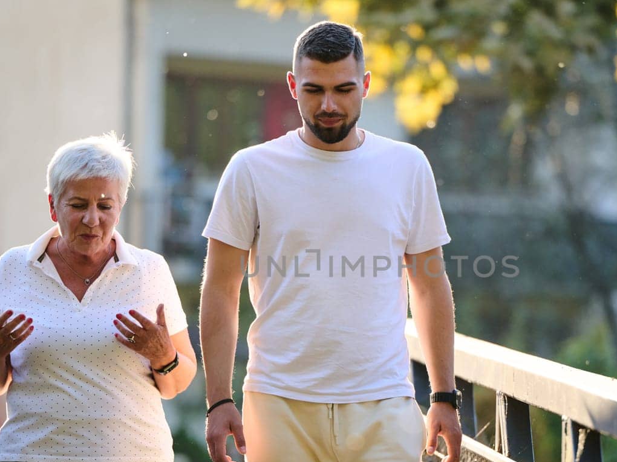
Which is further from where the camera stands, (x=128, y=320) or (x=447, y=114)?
(x=447, y=114)

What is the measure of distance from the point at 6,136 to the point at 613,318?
882cm

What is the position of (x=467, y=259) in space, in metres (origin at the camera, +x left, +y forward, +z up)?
(-1.91, 29.72, -0.34)

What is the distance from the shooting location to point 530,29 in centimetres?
1467

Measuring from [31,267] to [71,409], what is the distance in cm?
34

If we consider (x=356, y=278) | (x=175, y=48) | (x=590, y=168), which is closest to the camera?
(x=356, y=278)

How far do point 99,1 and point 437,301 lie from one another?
20288mm

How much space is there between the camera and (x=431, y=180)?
5204 millimetres

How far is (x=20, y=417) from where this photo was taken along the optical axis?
4.94 m

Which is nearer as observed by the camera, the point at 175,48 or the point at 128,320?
the point at 128,320

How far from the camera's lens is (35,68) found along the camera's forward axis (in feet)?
81.6

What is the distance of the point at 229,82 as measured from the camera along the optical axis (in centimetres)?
2784

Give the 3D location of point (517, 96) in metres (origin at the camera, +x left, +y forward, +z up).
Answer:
(-1.45, 17.15, 0.94)

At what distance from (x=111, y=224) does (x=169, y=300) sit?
0.89 feet

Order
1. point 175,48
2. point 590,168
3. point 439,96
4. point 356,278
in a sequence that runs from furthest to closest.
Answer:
1. point 590,168
2. point 175,48
3. point 439,96
4. point 356,278

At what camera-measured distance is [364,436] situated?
15.8ft

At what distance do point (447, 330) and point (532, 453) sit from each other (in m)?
0.37

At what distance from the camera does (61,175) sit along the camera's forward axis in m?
4.96

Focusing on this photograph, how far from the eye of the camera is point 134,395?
504 cm

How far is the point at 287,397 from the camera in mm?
4835

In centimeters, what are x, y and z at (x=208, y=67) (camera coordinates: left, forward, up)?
(110, 2746, 181)

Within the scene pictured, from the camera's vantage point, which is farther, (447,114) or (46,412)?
(447,114)

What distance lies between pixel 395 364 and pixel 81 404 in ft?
2.08
